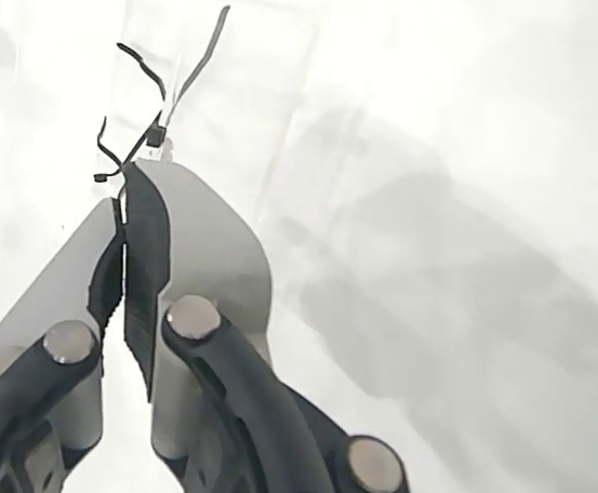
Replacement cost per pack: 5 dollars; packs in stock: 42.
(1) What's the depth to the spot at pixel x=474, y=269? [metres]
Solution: 0.129
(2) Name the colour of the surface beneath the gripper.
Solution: White
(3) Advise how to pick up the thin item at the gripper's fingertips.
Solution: Pinch it gently between the fingertips
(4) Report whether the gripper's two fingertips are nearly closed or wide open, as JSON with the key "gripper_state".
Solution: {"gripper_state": "nearly closed"}
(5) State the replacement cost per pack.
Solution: 5 dollars
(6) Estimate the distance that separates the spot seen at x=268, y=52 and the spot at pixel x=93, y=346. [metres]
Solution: 0.104
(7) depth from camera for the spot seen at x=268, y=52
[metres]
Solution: 0.150
